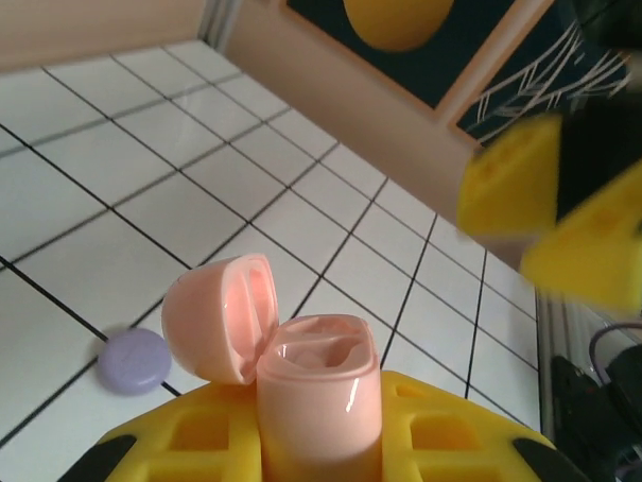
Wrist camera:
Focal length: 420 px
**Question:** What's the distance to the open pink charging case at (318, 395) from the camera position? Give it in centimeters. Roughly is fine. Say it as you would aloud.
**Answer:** Six centimetres

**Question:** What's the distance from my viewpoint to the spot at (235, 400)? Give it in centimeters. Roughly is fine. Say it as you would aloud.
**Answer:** Seven centimetres

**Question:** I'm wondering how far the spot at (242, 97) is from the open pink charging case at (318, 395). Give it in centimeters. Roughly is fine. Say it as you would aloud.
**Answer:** Sixty-four centimetres

